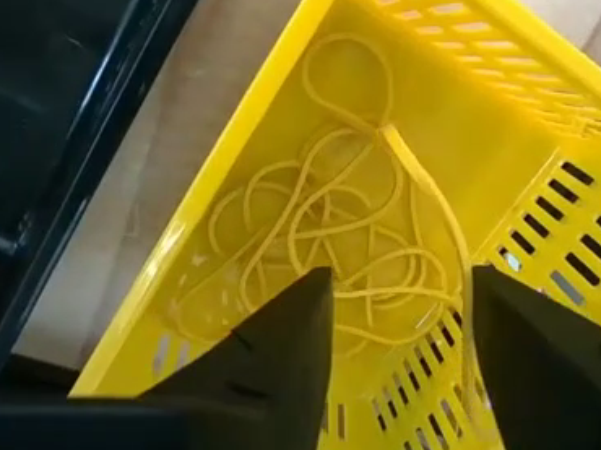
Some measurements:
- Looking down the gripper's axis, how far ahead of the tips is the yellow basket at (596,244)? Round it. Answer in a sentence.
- The yellow basket at (596,244) lies ahead of the gripper tips, along the gripper axis, by 4 centimeters.
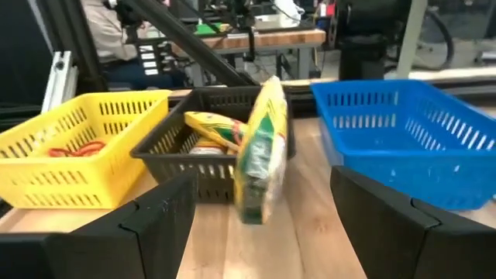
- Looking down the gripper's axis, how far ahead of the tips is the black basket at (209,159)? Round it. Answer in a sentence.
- The black basket at (209,159) lies ahead of the gripper tips, along the gripper axis, by 5 centimeters.
